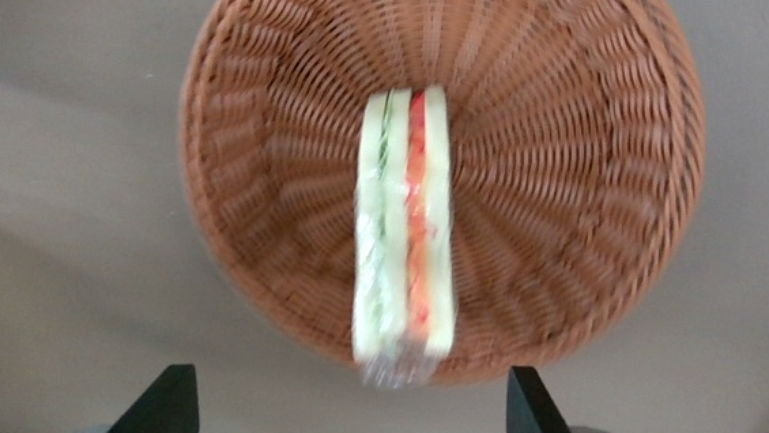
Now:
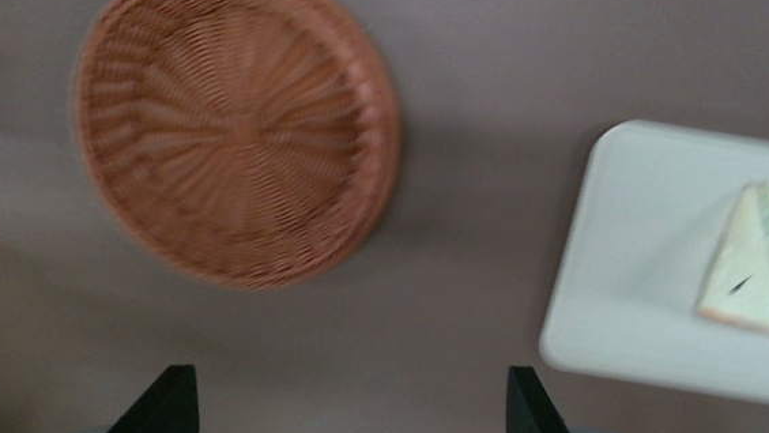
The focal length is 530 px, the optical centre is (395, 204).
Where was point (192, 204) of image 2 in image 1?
[322, 245]
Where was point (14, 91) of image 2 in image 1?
[81, 39]
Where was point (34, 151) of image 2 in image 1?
[98, 130]
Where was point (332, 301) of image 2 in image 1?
[482, 393]
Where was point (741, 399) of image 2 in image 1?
out of view
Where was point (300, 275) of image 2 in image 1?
[475, 380]
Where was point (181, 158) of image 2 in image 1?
[321, 180]
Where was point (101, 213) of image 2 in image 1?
[182, 230]
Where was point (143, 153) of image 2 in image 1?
[266, 163]
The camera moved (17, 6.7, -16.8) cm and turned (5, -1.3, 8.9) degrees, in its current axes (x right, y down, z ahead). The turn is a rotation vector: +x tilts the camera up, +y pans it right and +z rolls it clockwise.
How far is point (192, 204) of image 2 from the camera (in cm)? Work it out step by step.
Same point in image 1: (322, 245)
Lens distortion: small
With the camera's turn undone = (322, 245) rotated by (-5, 1.3, -8.9) degrees = (344, 302)
Shift in x = 344 - 192 = 152 px
Pixels from centre = 344 - 395 = -51 px
Depth = (focal length · move right - pixels from centre · move ahead) / shift = (530 · 17 - (-51) · (-16.8)) / 152 = (9010 - 856.8) / 152 = 8153.2 / 152 = 53.6 cm
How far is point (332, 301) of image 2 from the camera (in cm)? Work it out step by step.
Same point in image 1: (482, 393)
Lens distortion: small
With the camera's turn undone = (482, 393) rotated by (-5, 1.3, -8.9) degrees = (531, 430)
Shift in x = 531 - 332 = 199 px
Pixels from centre = 531 - 395 = 136 px
Depth = (focal length · move right - pixels from centre · move ahead) / shift = (530 · 17 - 136 · (-16.8)) / 199 = (9010 - (-2284.8)) / 199 = 11294.8 / 199 = 56.8 cm
